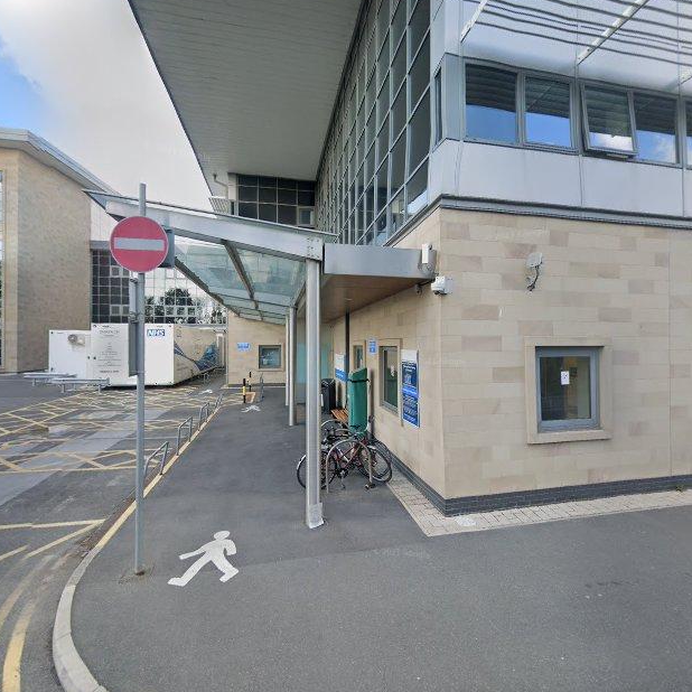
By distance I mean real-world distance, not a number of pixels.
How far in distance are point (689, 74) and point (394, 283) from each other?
5.73 meters

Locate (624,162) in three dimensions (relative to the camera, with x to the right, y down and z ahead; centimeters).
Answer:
(425, -279, 572)

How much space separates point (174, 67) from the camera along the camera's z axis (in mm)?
12033

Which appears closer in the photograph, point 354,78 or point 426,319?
point 426,319

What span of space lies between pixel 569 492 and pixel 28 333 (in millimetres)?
39277

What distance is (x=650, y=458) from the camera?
5.78 m

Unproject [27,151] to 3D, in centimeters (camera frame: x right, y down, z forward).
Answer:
(-2571, -1572, 3142)

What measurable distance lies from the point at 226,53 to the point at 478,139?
9757 millimetres

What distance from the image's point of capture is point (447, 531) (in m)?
4.77

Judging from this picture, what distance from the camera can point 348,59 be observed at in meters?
11.5

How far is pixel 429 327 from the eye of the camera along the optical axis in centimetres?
555

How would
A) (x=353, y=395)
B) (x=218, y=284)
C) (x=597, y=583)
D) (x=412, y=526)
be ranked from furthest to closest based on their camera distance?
(x=218, y=284) → (x=353, y=395) → (x=412, y=526) → (x=597, y=583)

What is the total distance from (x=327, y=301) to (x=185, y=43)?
29.0 feet

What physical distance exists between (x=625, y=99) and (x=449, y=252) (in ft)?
13.0

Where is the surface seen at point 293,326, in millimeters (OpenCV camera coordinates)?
(-1618, -618, 12121)

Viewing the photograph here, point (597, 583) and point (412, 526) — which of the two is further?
point (412, 526)

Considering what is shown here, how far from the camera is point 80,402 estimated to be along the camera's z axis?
1637 cm

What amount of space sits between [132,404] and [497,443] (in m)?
15.2

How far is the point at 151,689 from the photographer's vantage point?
8.66 ft

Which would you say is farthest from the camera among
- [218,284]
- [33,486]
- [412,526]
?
[218,284]

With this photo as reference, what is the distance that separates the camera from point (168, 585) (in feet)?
12.5

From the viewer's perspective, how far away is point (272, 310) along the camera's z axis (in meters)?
15.1

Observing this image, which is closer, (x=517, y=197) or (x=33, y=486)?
(x=517, y=197)
